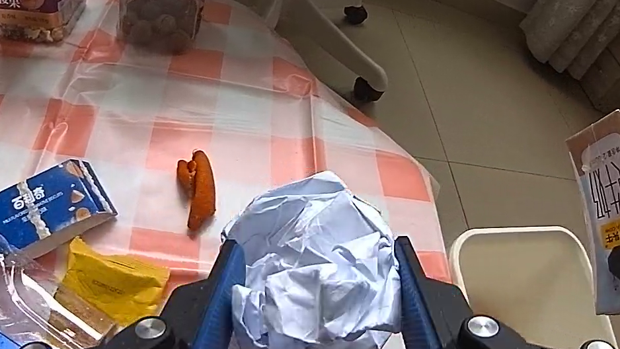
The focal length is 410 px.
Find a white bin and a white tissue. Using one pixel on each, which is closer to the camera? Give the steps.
White bin: at (529, 278), depth ≈ 47.4 cm
White tissue: at (316, 305), depth ≈ 9.5 cm
Comparison: 9.5 < 47.4
Closer: white tissue
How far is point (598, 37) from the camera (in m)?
1.181
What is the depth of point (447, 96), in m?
1.005
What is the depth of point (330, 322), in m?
0.093
